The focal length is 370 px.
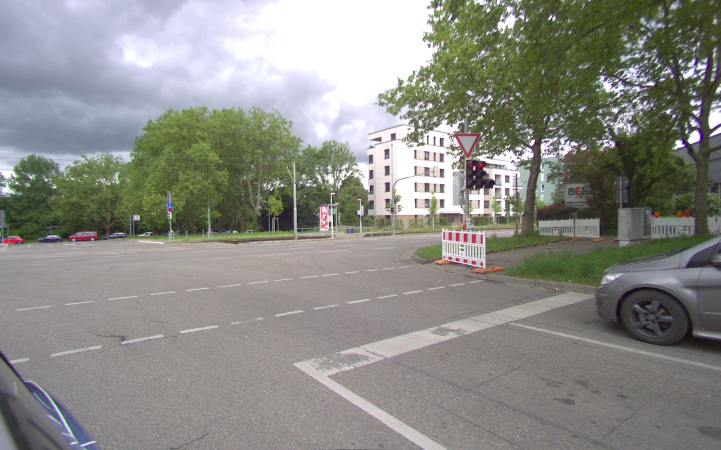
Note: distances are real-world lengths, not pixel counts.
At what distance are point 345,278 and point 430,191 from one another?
6240cm

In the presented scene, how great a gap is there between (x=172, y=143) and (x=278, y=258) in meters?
37.6

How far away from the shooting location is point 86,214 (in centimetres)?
7225

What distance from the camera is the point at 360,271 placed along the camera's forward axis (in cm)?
1091

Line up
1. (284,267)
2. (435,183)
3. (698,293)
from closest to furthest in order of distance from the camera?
(698,293) → (284,267) → (435,183)

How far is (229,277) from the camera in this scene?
10.2 meters

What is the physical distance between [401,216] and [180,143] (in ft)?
119

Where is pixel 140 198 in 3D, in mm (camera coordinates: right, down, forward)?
(-26840, -3050, 46895)

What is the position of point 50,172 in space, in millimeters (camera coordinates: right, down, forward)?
(-63609, -10442, 78341)

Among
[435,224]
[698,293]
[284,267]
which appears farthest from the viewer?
[435,224]

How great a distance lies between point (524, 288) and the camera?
7.82 metres

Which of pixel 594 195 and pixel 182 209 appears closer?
pixel 594 195

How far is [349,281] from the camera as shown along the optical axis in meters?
9.12

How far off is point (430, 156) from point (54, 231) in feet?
247

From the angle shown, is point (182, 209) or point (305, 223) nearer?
point (182, 209)

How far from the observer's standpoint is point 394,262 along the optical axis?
1297 centimetres

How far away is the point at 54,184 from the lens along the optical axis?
7322 centimetres

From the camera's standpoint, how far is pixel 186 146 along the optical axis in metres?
48.2

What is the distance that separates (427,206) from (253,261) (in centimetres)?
5859

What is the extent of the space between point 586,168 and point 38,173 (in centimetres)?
9472

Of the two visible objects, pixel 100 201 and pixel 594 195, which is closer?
pixel 594 195

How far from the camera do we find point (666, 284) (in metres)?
4.20

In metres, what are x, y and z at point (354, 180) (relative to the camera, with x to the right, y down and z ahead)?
(-0.01, -7.13, 62.85)
